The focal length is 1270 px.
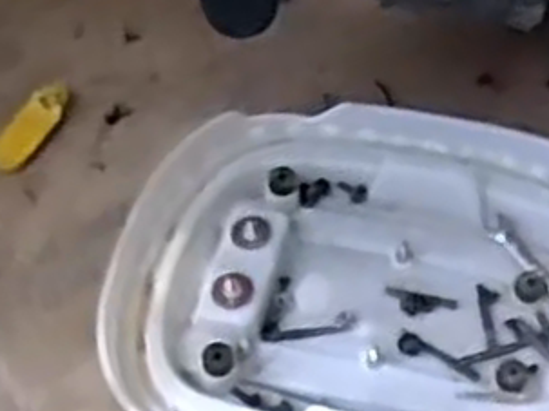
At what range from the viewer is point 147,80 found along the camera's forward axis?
3.185ft

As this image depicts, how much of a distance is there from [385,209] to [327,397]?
5.72 inches

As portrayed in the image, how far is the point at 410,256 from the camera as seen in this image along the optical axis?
0.84 m

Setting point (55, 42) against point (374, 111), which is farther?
point (55, 42)

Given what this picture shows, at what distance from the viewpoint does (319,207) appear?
87.6 cm

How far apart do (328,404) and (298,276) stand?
0.320 feet

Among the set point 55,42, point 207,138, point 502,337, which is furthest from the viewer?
point 55,42

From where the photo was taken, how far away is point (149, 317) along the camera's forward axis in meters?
0.83

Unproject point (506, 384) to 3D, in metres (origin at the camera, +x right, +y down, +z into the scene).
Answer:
(0.143, 0.112, 0.782)

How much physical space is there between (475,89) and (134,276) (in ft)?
0.96

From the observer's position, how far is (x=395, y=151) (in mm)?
877

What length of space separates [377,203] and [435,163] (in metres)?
0.05

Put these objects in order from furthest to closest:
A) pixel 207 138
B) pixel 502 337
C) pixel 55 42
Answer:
1. pixel 55 42
2. pixel 207 138
3. pixel 502 337

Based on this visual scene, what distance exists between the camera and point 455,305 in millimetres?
825

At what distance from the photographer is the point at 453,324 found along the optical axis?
0.82 metres

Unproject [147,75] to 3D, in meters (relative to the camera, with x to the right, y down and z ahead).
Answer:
(-0.094, -0.098, 0.975)

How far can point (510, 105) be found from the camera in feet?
3.05

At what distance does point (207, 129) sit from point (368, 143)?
115 mm

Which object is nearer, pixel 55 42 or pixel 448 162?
pixel 448 162

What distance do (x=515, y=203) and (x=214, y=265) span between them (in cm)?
20.5

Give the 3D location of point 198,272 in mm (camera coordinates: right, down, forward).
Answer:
(-49, 44, 851)

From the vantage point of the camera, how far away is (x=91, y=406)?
816mm
